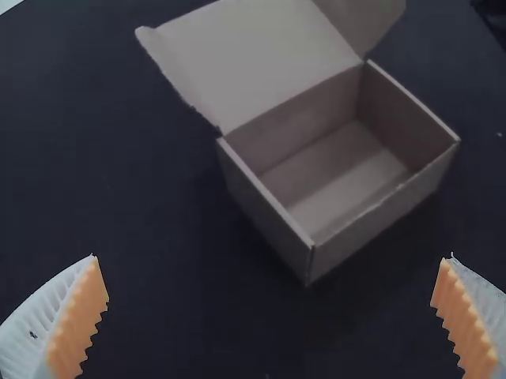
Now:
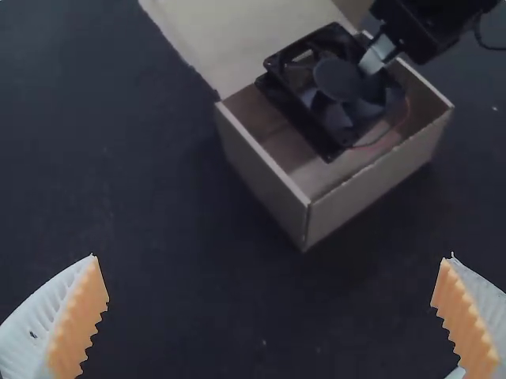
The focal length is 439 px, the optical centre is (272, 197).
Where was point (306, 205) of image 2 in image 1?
[310, 247]
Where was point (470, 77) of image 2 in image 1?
[474, 104]
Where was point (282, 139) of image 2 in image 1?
[284, 172]
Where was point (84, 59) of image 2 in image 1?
[82, 84]
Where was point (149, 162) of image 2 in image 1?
[149, 194]
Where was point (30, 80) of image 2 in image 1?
[27, 104]
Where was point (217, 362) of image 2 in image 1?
out of view
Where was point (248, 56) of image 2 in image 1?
[250, 88]
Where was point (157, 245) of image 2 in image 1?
[158, 280]
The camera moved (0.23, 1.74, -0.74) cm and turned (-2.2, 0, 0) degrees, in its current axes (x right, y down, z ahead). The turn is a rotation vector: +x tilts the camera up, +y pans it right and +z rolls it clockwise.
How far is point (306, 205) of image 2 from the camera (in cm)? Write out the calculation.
In image 1: (310, 247)
Lens distortion: small
Corrected for the turn = (310, 247) rotated by (2.2, 0, 0) degrees = (310, 230)
Disparity in y = 230 - 205 = 25 px
Pixels from centre = 230 - 197 = 33 px
Depth = (focal length * move down - pixels from centre * move ahead) / disparity = (439 * 1.74 - 33 * (-0.74)) / 25 = (763.86 - (-24.42)) / 25 = 788.28 / 25 = 31.5 cm
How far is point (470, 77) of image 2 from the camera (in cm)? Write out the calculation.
In image 1: (474, 104)
Lens distortion: too large to triangulate
Depth by eye ~ 49.7 cm
